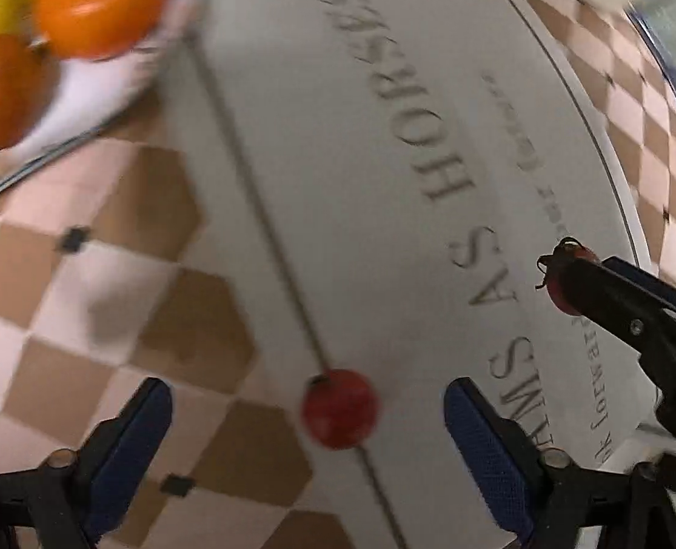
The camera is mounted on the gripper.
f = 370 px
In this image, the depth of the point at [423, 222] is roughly 0.169 m.
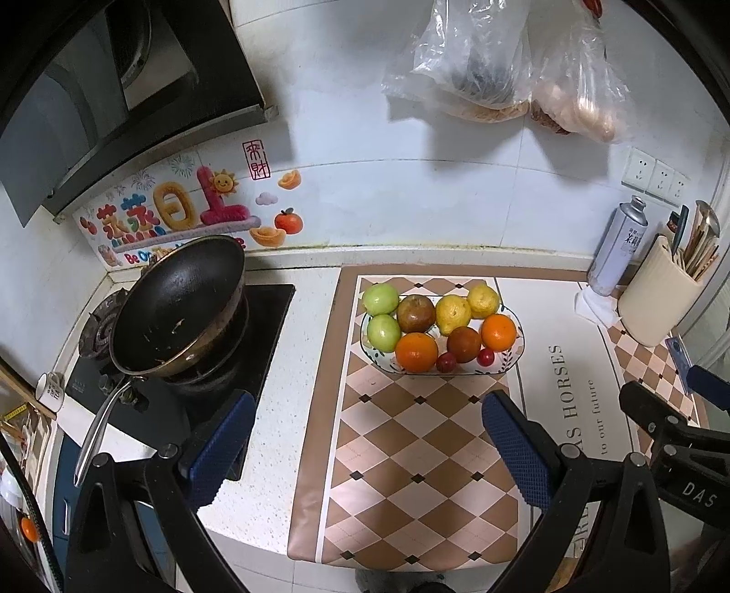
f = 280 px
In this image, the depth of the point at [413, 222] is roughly 0.530 m.
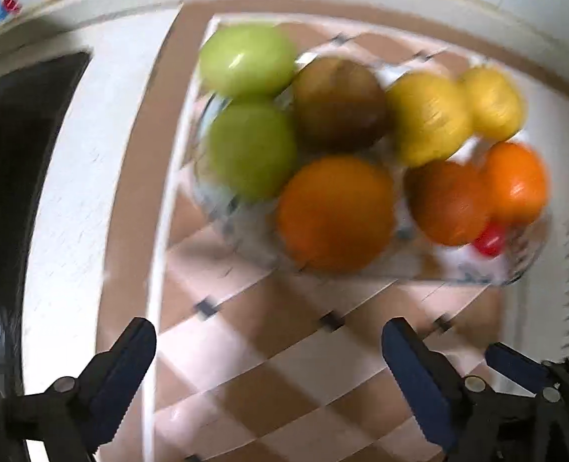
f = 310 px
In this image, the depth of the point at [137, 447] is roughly 0.172 m.
